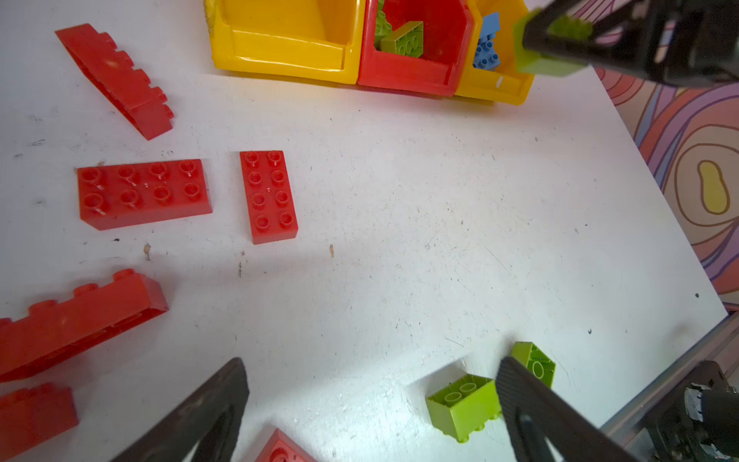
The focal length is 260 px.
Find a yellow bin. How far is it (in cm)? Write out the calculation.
Location: (283, 37)
Edges: (211, 41), (361, 41)
Apparent size = 361 − 211 = 150 px
Actual size ≈ 12.0 cm
Distance from the camera = focal length × actual size ÷ apparent size = 260 × 12.0 ÷ 150 = 20.8 cm
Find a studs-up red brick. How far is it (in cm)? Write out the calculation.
Location: (270, 204)
Edges: (262, 151), (276, 240)
Apparent size = √((276 − 262)² + (240 − 151)²) = 90 px
Actual size ≈ 6.7 cm
Distance from the camera = focal length × actual size ÷ apparent size = 260 × 6.7 ÷ 90 = 19.4 cm
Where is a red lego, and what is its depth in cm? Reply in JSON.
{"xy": [106, 66], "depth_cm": 16.6}
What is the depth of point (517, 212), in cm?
31.8
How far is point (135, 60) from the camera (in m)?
0.204
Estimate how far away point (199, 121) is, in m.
0.209
